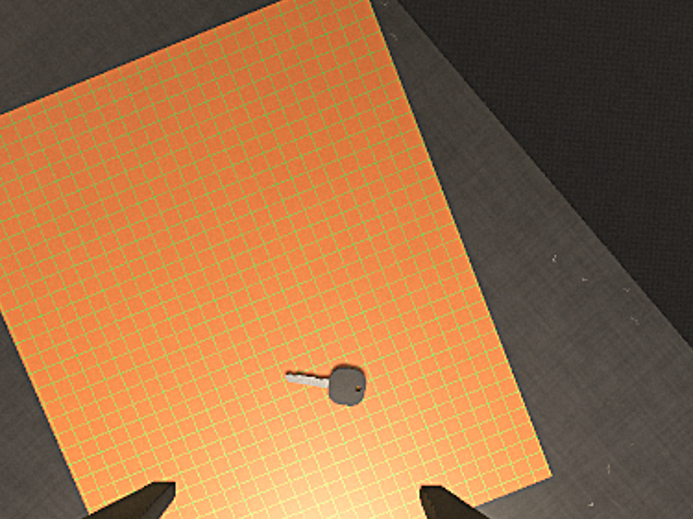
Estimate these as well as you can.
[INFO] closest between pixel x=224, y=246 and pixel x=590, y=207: Pixel x=224, y=246.
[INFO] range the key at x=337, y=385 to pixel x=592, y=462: 0.191 m.
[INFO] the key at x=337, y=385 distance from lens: 0.374 m.
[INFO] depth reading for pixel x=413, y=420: 0.379 m.
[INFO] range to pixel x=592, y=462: 0.384 m.
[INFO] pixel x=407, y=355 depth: 0.380 m.
